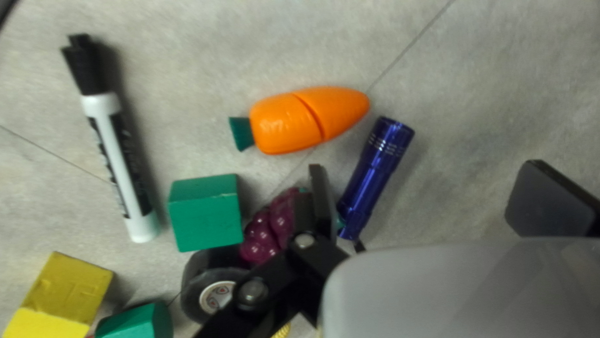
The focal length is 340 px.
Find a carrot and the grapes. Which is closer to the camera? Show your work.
Carrot: pixel (287, 125), depth: about 17.6 cm
Grapes: pixel (269, 228), depth: about 20.9 cm
Depths: 17.6 < 20.9
Closer to the camera: carrot
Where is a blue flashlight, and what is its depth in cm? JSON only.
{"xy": [378, 169], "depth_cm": 21.1}
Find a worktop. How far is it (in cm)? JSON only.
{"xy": [475, 74], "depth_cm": 21.7}
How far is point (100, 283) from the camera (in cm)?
22.4
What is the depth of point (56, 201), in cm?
20.1
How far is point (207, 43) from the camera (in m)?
0.177
